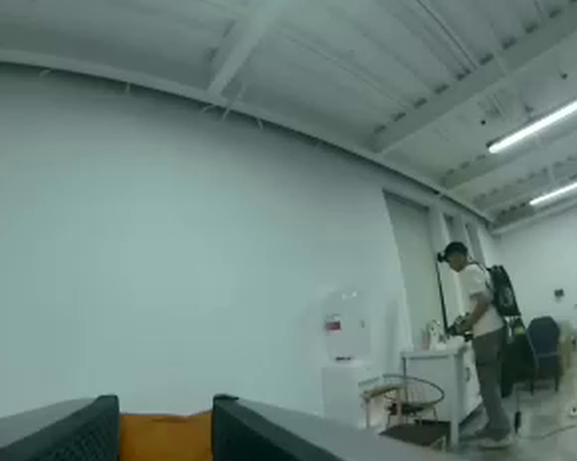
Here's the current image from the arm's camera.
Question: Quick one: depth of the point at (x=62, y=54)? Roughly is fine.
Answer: 1.3 m.

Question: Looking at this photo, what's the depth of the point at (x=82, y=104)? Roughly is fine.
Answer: The camera is 1.5 m from the point at (x=82, y=104).

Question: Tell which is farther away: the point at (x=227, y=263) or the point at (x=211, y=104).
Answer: The point at (x=211, y=104), by depth.

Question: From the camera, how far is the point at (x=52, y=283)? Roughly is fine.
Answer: 1.1 m from the camera.

